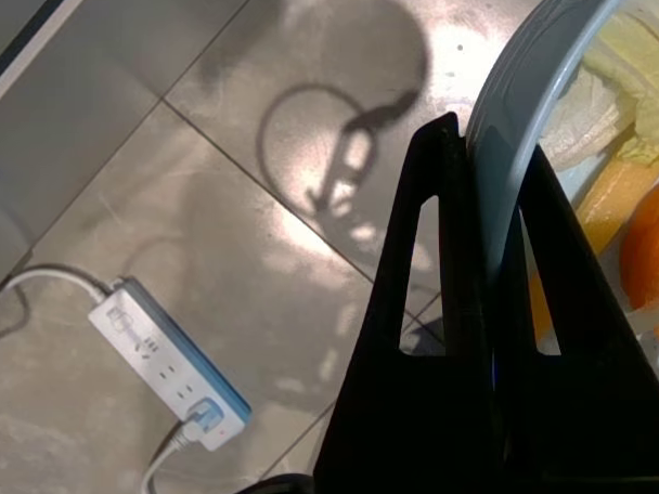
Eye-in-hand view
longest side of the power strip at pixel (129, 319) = 20.9 cm.
